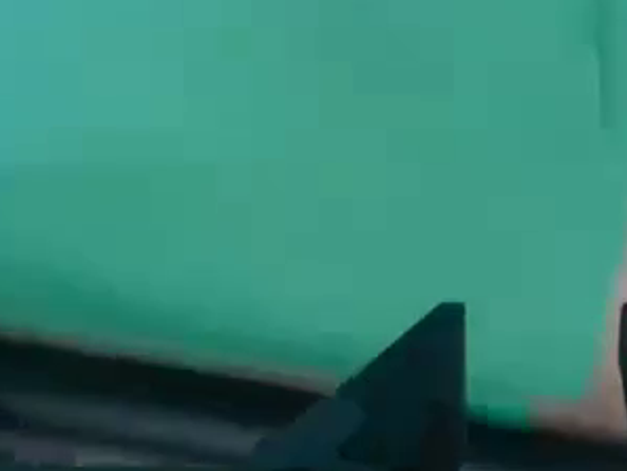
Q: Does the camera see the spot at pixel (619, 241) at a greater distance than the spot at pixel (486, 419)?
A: no
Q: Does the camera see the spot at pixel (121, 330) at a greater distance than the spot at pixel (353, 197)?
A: yes
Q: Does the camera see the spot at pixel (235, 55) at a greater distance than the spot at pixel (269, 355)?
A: no
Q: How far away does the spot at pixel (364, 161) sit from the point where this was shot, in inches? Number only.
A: 6.1
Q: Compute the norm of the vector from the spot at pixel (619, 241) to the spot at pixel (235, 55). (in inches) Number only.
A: 3.8
